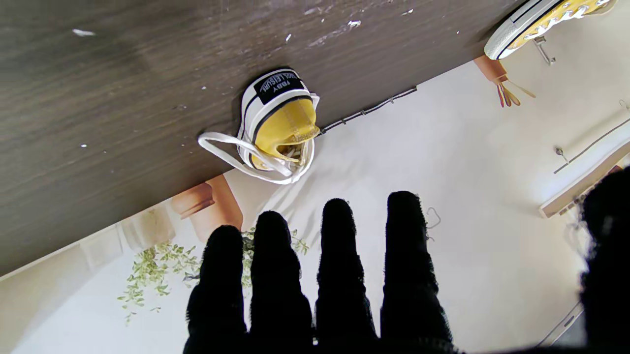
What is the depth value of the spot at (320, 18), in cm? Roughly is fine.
It's roughly 20 cm from the lens.
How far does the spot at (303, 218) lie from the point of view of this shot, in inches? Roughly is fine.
I'd estimate 20 in.
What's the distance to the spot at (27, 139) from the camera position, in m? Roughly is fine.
Roughly 0.17 m.
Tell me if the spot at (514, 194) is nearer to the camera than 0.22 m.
No.
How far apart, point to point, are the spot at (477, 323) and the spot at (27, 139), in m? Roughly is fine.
Close to 0.63 m.
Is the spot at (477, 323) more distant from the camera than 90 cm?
No.
